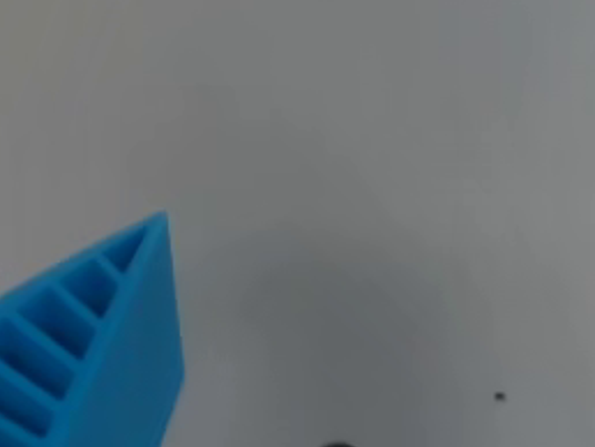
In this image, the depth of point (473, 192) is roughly 39 cm.
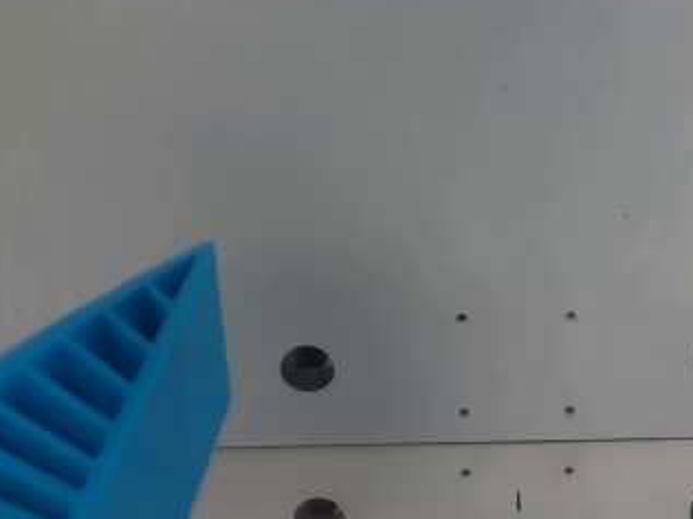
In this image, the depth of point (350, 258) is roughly 43 cm.
